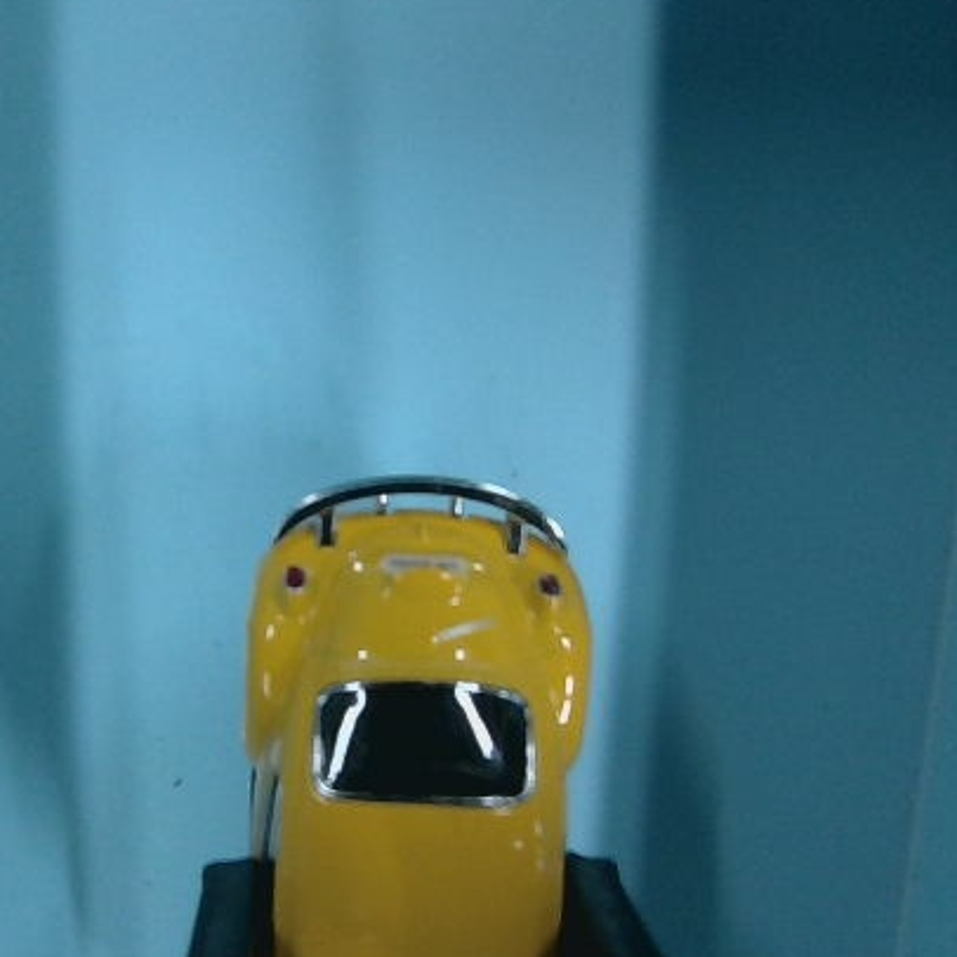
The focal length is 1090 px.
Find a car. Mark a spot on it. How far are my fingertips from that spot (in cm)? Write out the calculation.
Where the fingertips would meet: at (408, 932), depth ≈ 16.0 cm
Car: at (418, 630), depth ≈ 14.7 cm
Ahead = object depth - fingertip depth = 14.7 - 16.0 = -1.3 cm
Right of the fingertips ≈ 0.0 cm
Down from the fingertips ≈ -4.6 cm
Straight-line distance = √(ahead² + right² + down²) = √((-1.3)² + 0.0² + (-4.6)²) = 4.8 cm
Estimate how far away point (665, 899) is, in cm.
21.2
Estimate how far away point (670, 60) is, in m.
0.181
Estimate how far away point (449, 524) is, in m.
0.164
